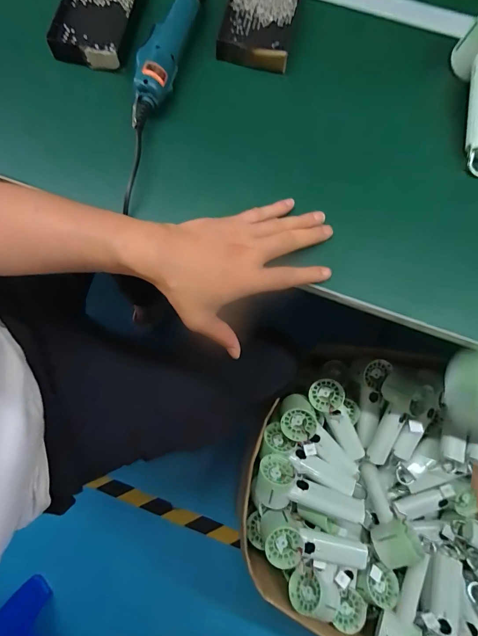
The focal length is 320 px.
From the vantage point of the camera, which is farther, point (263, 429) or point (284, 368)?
point (284, 368)

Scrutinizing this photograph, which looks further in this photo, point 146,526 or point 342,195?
point 146,526

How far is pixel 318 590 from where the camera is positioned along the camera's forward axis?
0.55 m

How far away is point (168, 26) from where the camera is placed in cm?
36.3

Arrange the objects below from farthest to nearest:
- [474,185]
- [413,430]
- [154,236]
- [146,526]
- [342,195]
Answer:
[146,526] → [413,430] → [342,195] → [474,185] → [154,236]

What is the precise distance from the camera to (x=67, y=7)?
0.39 metres

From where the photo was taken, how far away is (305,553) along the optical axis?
0.53 m

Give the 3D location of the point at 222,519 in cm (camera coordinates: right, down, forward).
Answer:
(-5.4, 62.0, 97.7)

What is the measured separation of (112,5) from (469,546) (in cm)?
106.1

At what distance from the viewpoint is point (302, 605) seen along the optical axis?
54.6cm

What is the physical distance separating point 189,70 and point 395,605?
924 millimetres

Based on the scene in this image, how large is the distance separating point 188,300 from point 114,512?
36.63 inches

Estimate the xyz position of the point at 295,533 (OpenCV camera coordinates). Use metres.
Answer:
(0.092, 0.359, 0.534)

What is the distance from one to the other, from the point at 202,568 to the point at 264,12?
1248 mm

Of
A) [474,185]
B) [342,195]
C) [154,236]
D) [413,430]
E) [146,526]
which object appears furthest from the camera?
[146,526]

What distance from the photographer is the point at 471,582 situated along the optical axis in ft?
2.00

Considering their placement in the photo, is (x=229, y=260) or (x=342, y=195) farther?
(x=342, y=195)

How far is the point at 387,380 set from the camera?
62.5 centimetres

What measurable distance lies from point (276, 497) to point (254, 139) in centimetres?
59.6

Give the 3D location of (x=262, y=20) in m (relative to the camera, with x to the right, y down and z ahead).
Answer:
(0.029, -0.381, 0.405)

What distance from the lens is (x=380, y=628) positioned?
56.2cm

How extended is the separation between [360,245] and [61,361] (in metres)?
0.95

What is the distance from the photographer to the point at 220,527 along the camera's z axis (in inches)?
38.43
